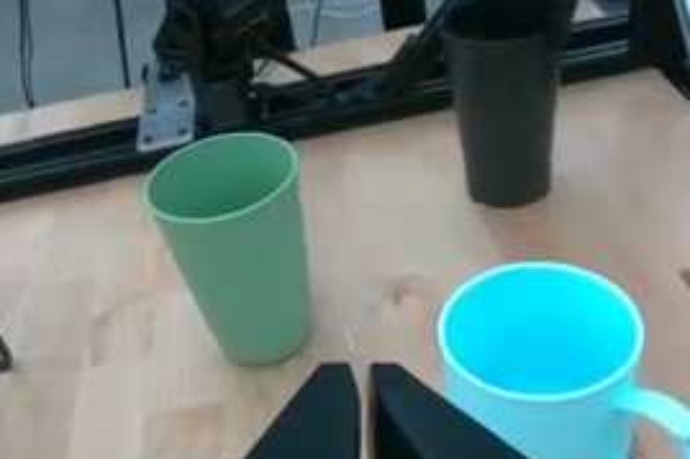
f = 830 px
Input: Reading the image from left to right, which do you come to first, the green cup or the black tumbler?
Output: The green cup.
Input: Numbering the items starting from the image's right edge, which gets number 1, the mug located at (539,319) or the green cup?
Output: The mug.
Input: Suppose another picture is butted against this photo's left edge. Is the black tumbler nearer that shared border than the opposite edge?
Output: No.
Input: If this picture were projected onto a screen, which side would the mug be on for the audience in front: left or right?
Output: Right.
